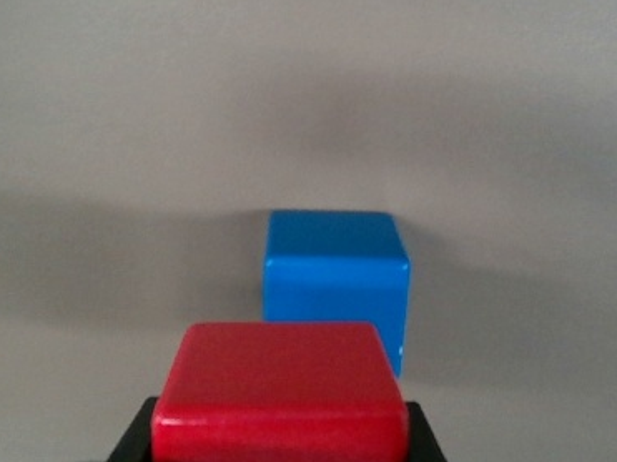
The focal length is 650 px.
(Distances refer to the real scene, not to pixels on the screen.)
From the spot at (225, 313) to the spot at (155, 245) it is 4 cm.
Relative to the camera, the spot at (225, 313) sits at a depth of 27 cm.
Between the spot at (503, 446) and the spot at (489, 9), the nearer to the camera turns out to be the spot at (489, 9).
